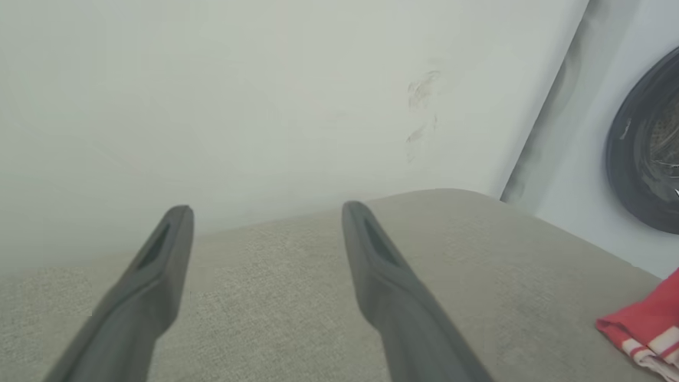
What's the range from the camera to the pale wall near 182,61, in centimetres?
Roughly 40.6 centimeters

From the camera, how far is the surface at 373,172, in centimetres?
Roughly 71.9 centimeters

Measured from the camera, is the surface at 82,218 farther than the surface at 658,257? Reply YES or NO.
NO

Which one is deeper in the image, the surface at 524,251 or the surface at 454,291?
The surface at 524,251

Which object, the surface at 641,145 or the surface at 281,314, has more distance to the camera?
The surface at 641,145

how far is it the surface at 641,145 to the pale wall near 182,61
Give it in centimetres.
Roughly 84.9 centimeters

